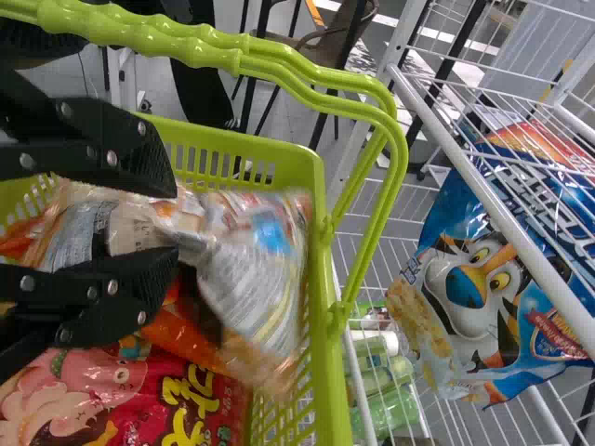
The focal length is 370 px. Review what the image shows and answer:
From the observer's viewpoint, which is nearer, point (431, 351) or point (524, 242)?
point (524, 242)

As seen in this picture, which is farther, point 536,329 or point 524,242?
point 536,329

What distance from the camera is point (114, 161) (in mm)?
127

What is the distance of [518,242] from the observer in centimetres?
22.8

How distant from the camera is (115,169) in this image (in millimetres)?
127

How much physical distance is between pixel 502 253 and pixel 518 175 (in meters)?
0.090

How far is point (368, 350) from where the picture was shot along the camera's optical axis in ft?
2.243

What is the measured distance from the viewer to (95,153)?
0.392 ft

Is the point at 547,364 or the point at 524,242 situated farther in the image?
the point at 547,364

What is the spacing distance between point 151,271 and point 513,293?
365 mm

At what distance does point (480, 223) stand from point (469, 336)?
13.1 centimetres

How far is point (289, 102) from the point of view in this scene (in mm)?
2432

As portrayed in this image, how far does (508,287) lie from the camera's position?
0.381m

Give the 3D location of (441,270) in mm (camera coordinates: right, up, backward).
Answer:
(171, -61, -447)

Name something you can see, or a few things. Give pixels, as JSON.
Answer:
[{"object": "blurred white-and-blue snack bag", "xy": [265, 269]}, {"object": "red-pink bag", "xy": [140, 395]}]

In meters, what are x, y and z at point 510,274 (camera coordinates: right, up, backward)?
(0.219, -0.057, -0.381)

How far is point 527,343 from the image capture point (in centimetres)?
36.1

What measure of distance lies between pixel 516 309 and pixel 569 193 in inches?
5.28
